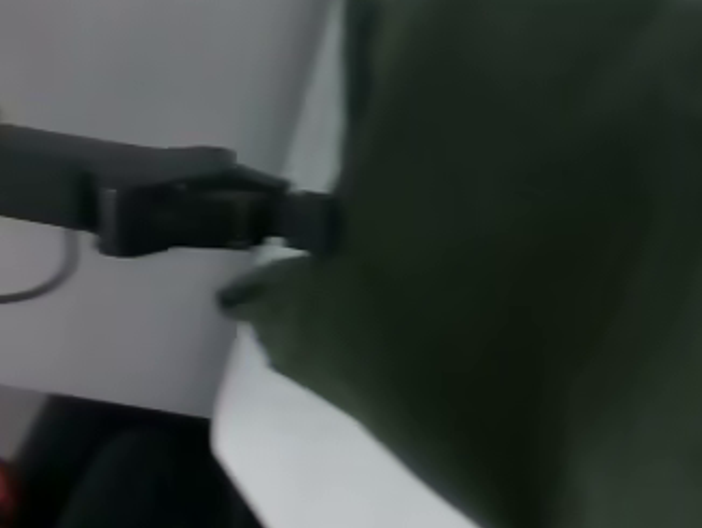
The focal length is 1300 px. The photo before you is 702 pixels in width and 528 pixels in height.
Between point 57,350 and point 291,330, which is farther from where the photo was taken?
point 57,350

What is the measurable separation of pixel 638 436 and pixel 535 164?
0.10 metres

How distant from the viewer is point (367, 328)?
471 mm

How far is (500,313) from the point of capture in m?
0.47

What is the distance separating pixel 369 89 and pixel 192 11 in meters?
0.38

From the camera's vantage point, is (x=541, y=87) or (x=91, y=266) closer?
(x=541, y=87)

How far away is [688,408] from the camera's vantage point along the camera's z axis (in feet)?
1.35

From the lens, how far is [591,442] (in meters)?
0.45

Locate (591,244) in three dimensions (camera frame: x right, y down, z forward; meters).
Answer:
(0.085, -0.007, 0.457)

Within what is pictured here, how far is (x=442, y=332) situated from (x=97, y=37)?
0.42 m

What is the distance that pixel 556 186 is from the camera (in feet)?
1.52

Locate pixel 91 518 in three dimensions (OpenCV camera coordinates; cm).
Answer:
(-29.8, 29.4, 156.7)

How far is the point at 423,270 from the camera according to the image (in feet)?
1.56

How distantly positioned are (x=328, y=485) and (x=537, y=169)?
269mm

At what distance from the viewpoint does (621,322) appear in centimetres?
44.7

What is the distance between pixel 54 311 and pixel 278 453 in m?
0.19

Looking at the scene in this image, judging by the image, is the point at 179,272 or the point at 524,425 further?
the point at 179,272

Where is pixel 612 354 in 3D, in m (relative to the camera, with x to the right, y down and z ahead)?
(0.091, 0.032, 0.448)

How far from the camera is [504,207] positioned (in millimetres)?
471

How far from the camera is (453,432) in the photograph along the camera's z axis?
1.556ft

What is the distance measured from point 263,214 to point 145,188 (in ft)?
0.14
